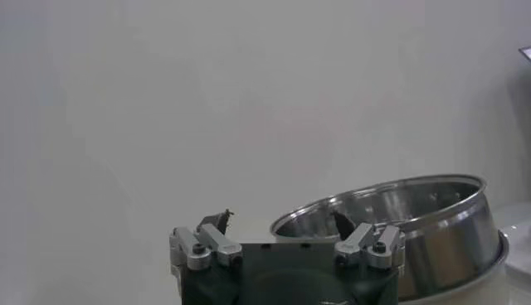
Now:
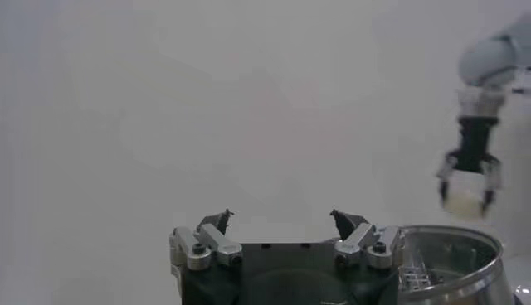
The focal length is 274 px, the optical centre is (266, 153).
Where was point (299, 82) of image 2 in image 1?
[283, 46]
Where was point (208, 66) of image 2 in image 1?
[187, 32]
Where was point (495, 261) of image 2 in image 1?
[477, 194]
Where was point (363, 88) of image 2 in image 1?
[348, 51]
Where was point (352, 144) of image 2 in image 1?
[338, 108]
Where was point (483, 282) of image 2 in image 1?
[466, 212]
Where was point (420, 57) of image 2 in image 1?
[403, 18]
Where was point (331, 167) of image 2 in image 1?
[318, 132]
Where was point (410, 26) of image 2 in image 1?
out of view
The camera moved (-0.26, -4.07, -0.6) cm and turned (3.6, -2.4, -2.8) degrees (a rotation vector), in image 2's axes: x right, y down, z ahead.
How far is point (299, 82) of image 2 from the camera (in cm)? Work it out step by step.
In image 1: (283, 46)
Lens distortion: small
Without the rotation = (283, 46) rotated by (-3.6, 2.4, 2.8) degrees = (299, 66)
Disparity in y = 66 - 82 = -16 px
Pixels from centre = 66 - 153 = -87 px
Depth = (focal length * move down - pixels from centre * move ahead) / disparity = (274 * (-4.07) - (-87) * (-0.6)) / (-16) = (-1115.18 - 52.2) / (-16) = -1167.38 / (-16) = 73.0 cm
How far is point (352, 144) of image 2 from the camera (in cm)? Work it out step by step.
In image 1: (338, 108)
Lens distortion: small
Without the rotation = (338, 108) rotated by (-3.6, 2.4, 2.8) degrees = (351, 129)
Disparity in y = 129 - 144 = -15 px
Pixels from centre = 129 - 153 = -24 px
Depth = (focal length * move down - pixels from centre * move ahead) / disparity = (274 * (-4.07) - (-24) * (-0.6)) / (-15) = (-1115.18 - 14.4) / (-15) = -1129.58 / (-15) = 75.3 cm
